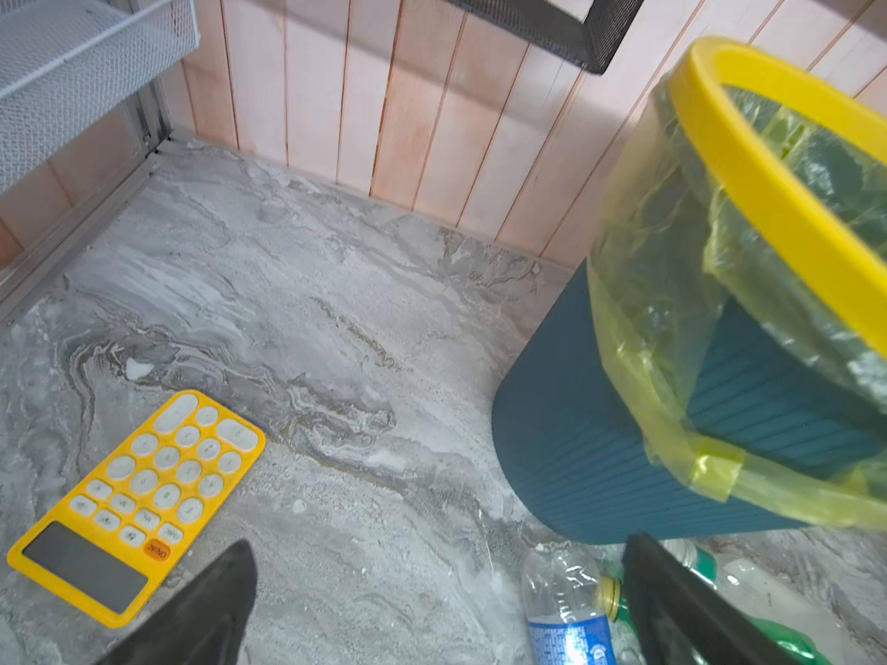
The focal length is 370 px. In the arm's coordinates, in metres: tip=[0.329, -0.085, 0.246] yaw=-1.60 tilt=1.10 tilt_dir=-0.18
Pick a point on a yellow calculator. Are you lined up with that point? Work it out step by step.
Yellow calculator: pixel (142, 502)
Going straight down, the gripper lands at: (346, 603)
Gap right in the picture ≈ -0.152 m
Gap up in the picture ≈ 0.056 m
Picture right, in the arm's axes = (cos(yaw), sin(yaw)) = (cos(-1.60), sin(-1.60)) = (-0.029, -1.000)
Picture up, in the arm's axes = (-sin(yaw), cos(yaw)) = (1.000, -0.029)
Move = gap right × picture right + gap up × picture up = -0.152 × (-0.029, -1.000) + 0.056 × (1.000, -0.029) = (0.060, 0.150) m
Goal = tip + move = (0.329, -0.085) + (0.060, 0.150) = (0.389, 0.065) m
Length of the move = √(0.060² + 0.150²) = 0.162 m
Lined up (within 0.02 m)? 0.162 ≥ 0.02, so no
